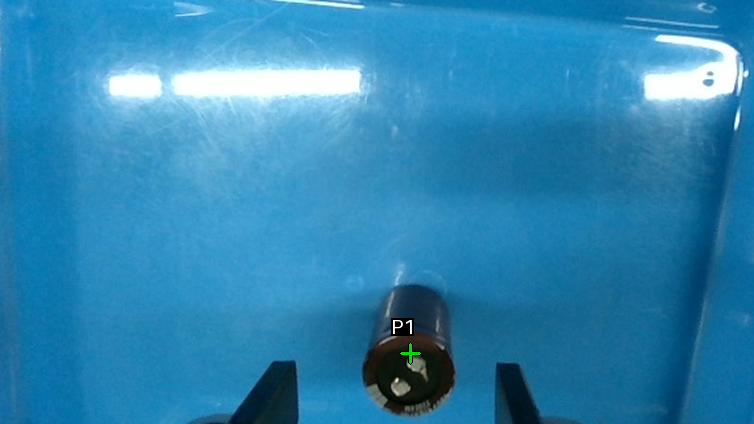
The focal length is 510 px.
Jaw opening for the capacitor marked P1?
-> 2.6 cm
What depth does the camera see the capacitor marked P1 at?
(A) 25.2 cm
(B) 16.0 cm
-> (B) 16.0 cm
